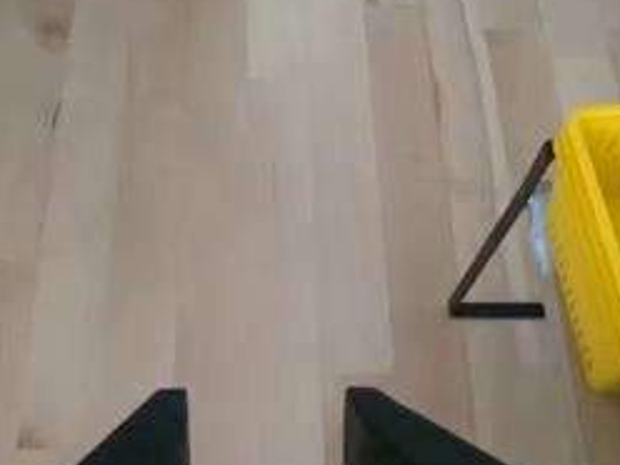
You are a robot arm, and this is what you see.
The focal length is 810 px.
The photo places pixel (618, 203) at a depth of 40.5 cm.
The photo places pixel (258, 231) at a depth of 57.1 cm.
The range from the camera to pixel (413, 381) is 52.9 cm.
